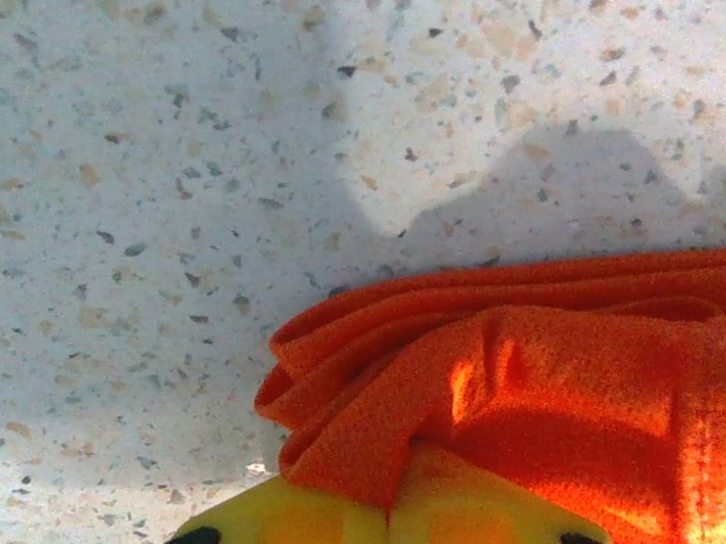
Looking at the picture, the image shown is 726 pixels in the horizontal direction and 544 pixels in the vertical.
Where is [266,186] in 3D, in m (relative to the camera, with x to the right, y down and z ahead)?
(-0.014, -0.013, 0.080)

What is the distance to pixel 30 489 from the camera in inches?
3.73

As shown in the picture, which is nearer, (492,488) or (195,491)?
(492,488)

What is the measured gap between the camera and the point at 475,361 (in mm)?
75

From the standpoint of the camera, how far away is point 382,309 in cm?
8.0

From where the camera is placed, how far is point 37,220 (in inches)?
3.16

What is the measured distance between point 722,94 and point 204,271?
8.2cm

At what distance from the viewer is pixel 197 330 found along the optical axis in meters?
0.086

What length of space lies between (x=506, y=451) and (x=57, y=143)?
8.0cm

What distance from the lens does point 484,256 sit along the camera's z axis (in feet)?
0.275

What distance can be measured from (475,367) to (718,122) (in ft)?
0.171

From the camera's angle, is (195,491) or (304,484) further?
(195,491)

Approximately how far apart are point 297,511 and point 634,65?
0.078 m

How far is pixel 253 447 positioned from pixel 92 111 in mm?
59

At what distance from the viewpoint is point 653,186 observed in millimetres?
81

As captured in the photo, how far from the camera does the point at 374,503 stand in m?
0.069

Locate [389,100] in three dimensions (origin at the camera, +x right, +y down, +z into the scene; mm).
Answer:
(4, -24, 76)

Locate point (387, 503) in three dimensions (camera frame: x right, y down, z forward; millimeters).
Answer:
(3, 30, 68)

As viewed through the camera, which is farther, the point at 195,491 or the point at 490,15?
the point at 195,491

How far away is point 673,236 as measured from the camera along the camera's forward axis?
0.084m
